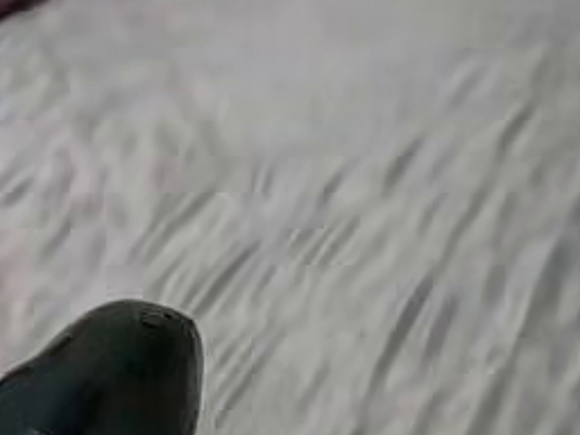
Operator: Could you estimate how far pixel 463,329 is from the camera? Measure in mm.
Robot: 574 mm.
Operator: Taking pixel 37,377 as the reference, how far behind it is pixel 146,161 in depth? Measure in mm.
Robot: 704 mm.
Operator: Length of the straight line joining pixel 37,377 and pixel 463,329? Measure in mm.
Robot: 512 mm.
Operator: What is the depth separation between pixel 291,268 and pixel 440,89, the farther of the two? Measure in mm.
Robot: 181 mm.
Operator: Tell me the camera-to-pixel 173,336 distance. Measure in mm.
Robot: 98 mm.
